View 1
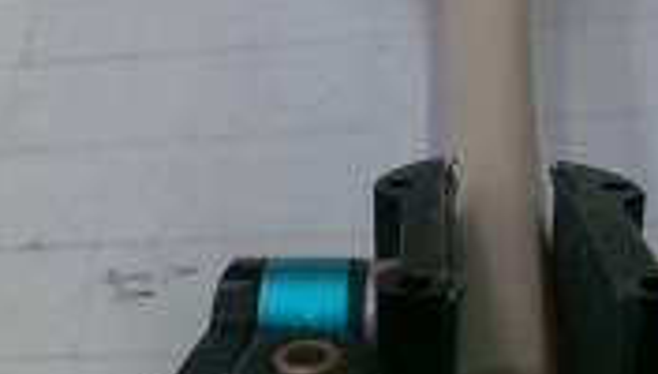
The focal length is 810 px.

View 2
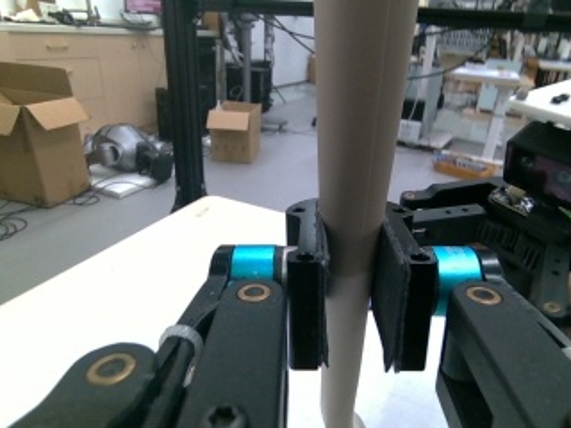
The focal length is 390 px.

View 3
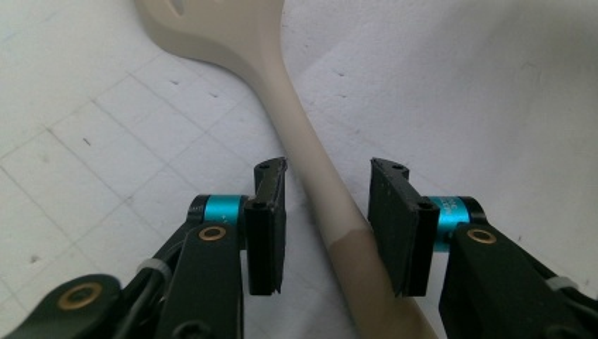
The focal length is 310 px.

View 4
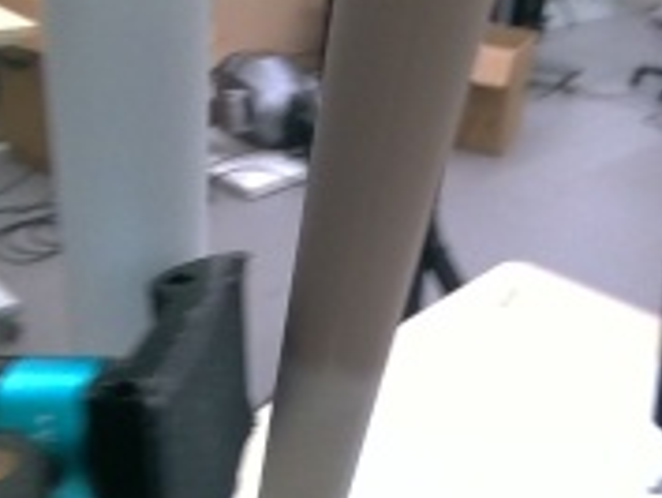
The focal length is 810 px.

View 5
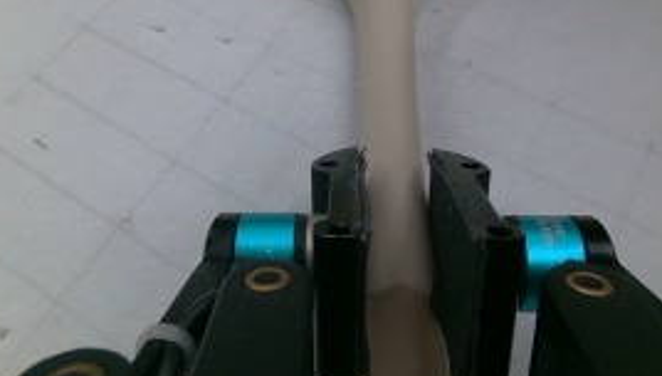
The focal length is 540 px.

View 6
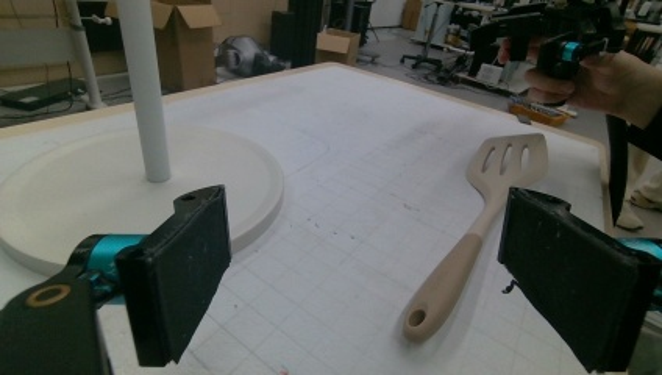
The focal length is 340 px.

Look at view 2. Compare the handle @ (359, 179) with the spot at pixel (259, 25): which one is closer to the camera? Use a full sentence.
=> Looking at the handle @ (359, 179) and the spot at pixel (259, 25), what sits nearer the lens is the handle @ (359, 179).
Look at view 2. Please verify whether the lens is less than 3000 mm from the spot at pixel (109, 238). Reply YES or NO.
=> YES
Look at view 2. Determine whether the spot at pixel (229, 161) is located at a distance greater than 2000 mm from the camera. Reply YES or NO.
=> YES
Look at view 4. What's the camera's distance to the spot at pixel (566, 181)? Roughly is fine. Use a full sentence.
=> Seen from the camera, the spot at pixel (566, 181) lies at a depth of 2651 mm.
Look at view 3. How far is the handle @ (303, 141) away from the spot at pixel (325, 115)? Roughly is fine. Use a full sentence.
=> Taking depth into account, the handle @ (303, 141) and the spot at pixel (325, 115) are 23 mm apart.
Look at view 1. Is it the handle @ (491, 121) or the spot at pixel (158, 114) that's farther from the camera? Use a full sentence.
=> Between the handle @ (491, 121) and the spot at pixel (158, 114), the one lying at greater depth is the spot at pixel (158, 114).
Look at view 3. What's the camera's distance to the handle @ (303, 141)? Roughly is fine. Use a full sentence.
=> The z-distance from the camera to the handle @ (303, 141) is 116 mm.
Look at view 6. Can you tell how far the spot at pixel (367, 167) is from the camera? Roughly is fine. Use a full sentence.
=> The distance between the camera and the spot at pixel (367, 167) comes out to 367 mm.
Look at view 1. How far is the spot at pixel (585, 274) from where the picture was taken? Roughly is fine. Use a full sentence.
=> The spot at pixel (585, 274) has a depth from the camera of 83 mm.
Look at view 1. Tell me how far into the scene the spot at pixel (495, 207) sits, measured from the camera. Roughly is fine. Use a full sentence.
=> The spot at pixel (495, 207) lies at roughly 100 mm from the camera.
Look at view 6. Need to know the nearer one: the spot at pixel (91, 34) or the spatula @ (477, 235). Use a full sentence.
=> Of the spot at pixel (91, 34) and the spatula @ (477, 235), the shallower in depth is the spatula @ (477, 235).
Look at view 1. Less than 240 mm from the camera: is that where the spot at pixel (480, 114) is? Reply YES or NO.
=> YES
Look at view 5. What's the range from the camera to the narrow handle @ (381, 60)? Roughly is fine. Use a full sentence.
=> The z-distance from the camera to the narrow handle @ (381, 60) is 115 mm.
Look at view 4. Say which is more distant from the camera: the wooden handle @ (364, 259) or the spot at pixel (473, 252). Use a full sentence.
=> Of the wooden handle @ (364, 259) and the spot at pixel (473, 252), the one sitting further away is the spot at pixel (473, 252).
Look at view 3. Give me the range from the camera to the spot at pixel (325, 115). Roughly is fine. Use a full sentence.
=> The depth at the spot at pixel (325, 115) is 132 mm.
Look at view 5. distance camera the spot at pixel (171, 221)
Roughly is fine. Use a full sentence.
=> Looking through the camera, the spot at pixel (171, 221) is about 121 mm away.
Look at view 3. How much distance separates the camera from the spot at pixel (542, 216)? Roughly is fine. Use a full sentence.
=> The spot at pixel (542, 216) sits 116 mm from the camera.
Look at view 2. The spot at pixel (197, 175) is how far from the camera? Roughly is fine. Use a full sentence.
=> Seen from the camera, the spot at pixel (197, 175) lies at a depth of 1478 mm.
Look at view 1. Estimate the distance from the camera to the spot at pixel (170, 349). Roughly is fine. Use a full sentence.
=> The estimated depth of the spot at pixel (170, 349) from the camera is 134 mm.
